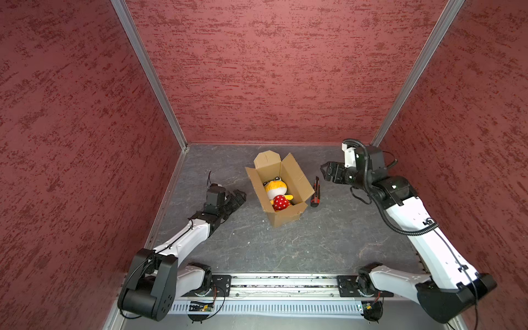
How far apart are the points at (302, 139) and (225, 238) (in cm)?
72.4
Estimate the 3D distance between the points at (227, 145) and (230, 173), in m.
0.218
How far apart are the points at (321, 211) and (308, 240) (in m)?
0.159
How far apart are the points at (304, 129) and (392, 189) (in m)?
0.756
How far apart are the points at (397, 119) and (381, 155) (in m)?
0.704
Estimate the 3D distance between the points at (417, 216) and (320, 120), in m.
0.769
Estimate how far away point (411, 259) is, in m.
0.827
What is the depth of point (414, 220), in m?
0.436
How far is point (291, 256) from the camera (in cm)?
82.8
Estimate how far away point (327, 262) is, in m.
0.815
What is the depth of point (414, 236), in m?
0.446
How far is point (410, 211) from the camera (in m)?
0.447
